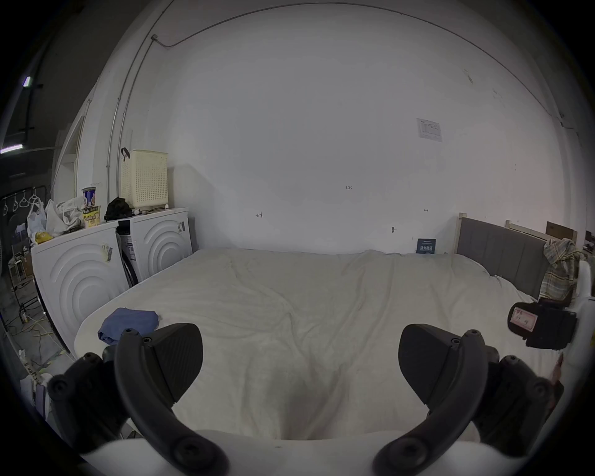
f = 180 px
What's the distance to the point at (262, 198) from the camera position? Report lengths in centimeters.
126.0 centimeters
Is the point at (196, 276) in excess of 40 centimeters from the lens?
Yes
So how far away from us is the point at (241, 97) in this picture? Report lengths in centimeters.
108.6 centimeters
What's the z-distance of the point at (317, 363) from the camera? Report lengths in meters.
0.366 meters
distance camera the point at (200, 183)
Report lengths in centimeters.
130.9 centimeters
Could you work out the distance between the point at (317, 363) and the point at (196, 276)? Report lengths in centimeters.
71.5 centimeters
